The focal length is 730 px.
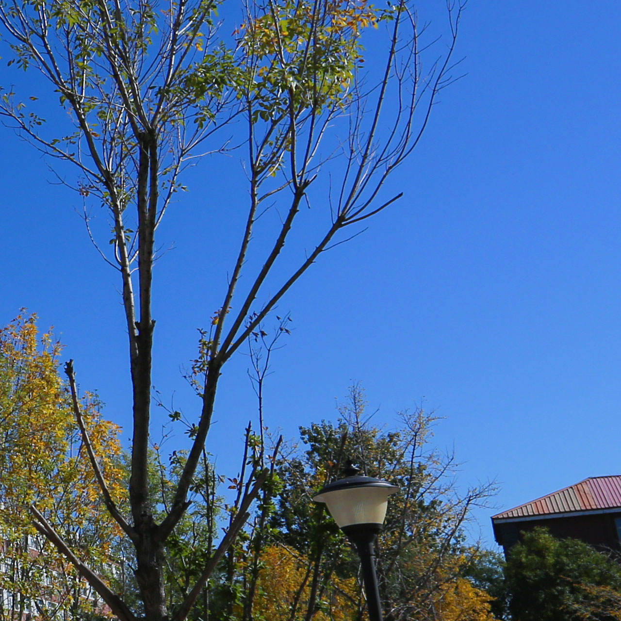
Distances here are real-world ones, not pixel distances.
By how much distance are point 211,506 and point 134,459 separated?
216 centimetres

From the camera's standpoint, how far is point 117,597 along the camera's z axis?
11.6ft

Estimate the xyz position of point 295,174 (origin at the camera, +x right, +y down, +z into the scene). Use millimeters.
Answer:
(-79, -701, 3793)

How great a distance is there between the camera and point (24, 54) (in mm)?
4660

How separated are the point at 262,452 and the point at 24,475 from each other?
7.76m

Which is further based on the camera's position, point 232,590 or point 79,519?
point 79,519

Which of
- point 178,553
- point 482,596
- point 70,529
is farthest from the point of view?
point 482,596

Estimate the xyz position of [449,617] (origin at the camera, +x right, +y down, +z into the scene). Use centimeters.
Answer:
(314, 695, 1658)

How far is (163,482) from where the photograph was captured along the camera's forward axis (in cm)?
616

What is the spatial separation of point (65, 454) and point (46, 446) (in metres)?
0.51

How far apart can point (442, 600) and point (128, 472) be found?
1096 centimetres

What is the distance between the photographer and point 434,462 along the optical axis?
15039mm

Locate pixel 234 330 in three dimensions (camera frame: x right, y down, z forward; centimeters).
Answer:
(-38, 10, 371)

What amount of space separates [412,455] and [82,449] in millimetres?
6167

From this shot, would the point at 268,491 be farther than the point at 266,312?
Yes

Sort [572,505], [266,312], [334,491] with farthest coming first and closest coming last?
[572,505]
[334,491]
[266,312]

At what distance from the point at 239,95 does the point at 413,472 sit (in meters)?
10.9

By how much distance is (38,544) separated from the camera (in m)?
12.4

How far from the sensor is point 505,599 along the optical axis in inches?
894

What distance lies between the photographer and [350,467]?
5.24 metres

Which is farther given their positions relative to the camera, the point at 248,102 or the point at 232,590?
the point at 232,590

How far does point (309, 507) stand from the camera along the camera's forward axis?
8.23 meters

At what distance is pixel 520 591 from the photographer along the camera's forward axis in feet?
71.5
